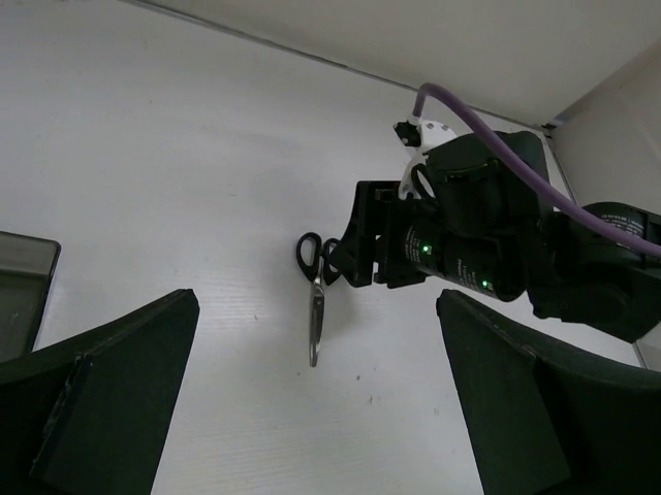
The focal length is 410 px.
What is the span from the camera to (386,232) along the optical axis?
357 mm

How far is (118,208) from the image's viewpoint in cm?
40.2

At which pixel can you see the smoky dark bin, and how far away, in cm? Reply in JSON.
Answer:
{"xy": [20, 273], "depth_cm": 33.8}

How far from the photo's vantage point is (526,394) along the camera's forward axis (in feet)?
0.28

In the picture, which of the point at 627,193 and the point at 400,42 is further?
the point at 627,193

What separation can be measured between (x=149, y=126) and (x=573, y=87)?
0.80 m

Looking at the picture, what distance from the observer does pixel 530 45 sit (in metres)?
0.70

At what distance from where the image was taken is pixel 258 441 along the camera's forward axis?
37.4 centimetres

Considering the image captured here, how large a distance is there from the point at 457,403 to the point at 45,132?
542 millimetres

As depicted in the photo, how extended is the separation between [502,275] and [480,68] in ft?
1.93

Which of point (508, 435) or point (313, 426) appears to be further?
point (313, 426)

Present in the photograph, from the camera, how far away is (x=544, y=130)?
3.023ft

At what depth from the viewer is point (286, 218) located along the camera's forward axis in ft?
1.60

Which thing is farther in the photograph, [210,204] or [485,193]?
[210,204]

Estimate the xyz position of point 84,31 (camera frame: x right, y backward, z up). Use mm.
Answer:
(-292, -469, 261)

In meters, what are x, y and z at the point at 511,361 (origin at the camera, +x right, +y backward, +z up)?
(0.040, -0.091, -0.025)

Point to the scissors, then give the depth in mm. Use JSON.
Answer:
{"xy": [315, 309], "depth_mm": 454}

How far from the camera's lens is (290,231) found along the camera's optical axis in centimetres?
48.4

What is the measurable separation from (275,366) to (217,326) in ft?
0.23
